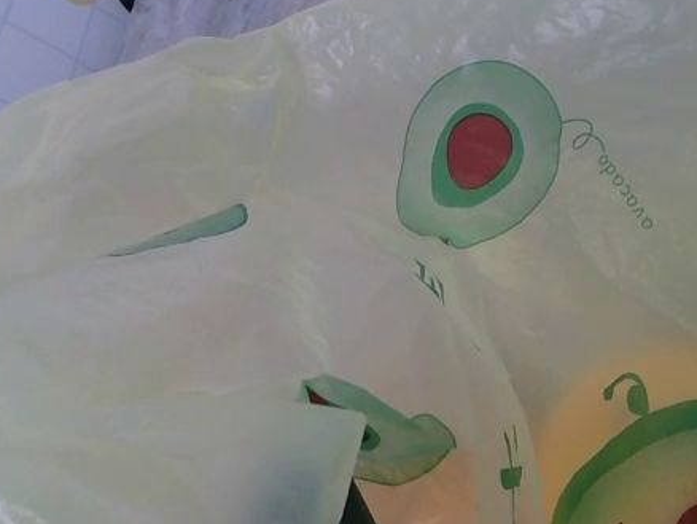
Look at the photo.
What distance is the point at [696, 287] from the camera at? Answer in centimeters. 21.2 centimeters
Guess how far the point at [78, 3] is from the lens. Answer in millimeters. 759 millimeters
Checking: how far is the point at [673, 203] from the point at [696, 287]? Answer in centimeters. 2.9 centimeters
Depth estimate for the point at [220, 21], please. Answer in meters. 0.550 meters
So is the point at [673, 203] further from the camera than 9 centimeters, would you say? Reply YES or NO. YES
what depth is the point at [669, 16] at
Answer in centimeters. 22.7 centimeters
